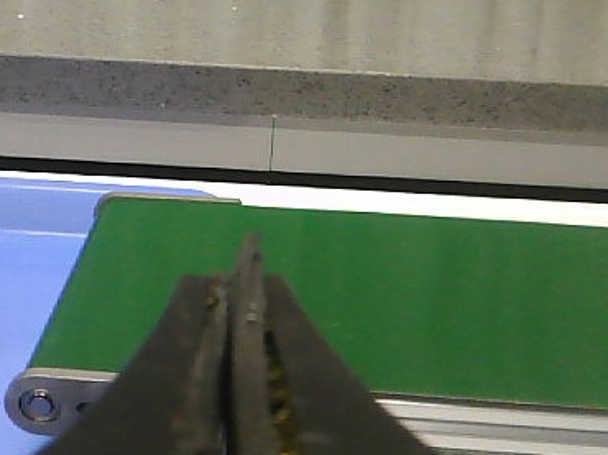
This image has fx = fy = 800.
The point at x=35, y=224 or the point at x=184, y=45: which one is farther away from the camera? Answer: The point at x=184, y=45
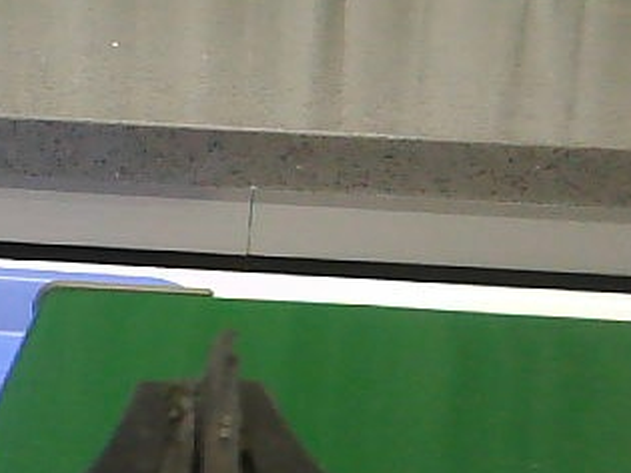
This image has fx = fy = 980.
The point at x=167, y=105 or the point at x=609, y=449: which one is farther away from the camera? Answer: The point at x=167, y=105
